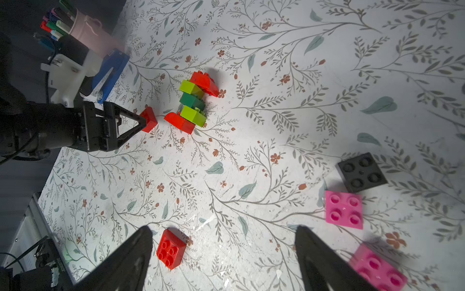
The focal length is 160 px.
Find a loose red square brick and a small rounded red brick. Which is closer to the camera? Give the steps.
Loose red square brick: at (171, 249), depth: about 24.6 cm
Small rounded red brick: at (149, 122), depth: about 34.2 cm
Comparison: 24.6 < 34.2
Closer: loose red square brick
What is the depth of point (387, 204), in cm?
17.3
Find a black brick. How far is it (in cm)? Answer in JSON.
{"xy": [361, 172], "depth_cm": 17.2}
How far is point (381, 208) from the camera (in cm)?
17.4
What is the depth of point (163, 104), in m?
0.357
